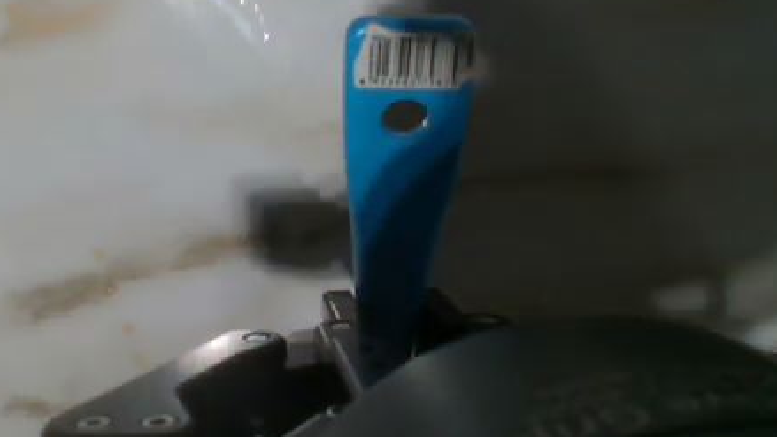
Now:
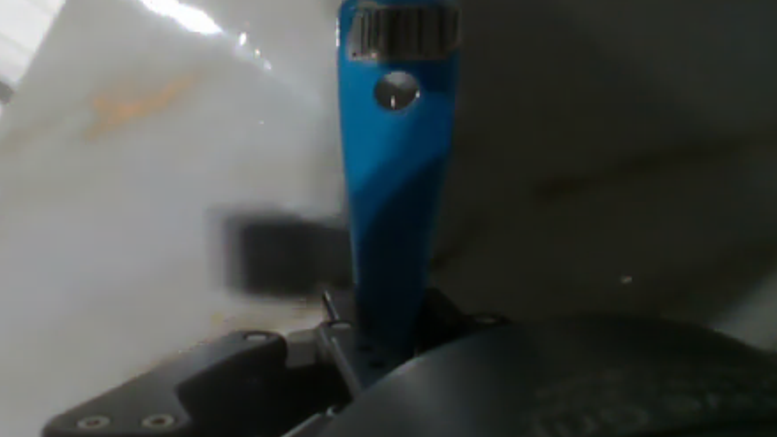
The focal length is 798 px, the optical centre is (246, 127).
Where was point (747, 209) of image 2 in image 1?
[710, 213]
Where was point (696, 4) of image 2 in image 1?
[663, 15]
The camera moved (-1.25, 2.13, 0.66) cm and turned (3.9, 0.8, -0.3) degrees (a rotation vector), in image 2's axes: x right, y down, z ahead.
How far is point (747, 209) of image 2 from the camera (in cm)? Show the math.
Same point in image 1: (710, 213)
Lens distortion: small
Corrected for the turn = (710, 213) rotated by (-3.9, -0.8, 0.3) degrees = (699, 270)
Parallax in y = 270 - 209 = 61 px
Pixels from centre = 270 - 127 = 143 px
Depth = (focal length × move down - pixels from centre × move ahead) / parallax = (798 × 2.13 - 143 × 0.66) / 61 = (1699.74 - 94.38) / 61 = 1605.36 / 61 = 26.3 cm
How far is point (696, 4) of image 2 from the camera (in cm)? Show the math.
Same point in image 1: (663, 15)
Lens distortion: small
Corrected for the turn = (663, 15) rotated by (-3.9, -0.8, 0.3) degrees = (646, 73)
Parallax in y = 73 - 4 = 69 px
Pixels from centre = 73 - 127 = -54 px
Depth = (focal length × move down - pixels from centre × move ahead) / parallax = (798 × 2.13 - (-54) × 0.66) / 69 = (1699.74 - (-35.64)) / 69 = 1735.38 / 69 = 25.2 cm
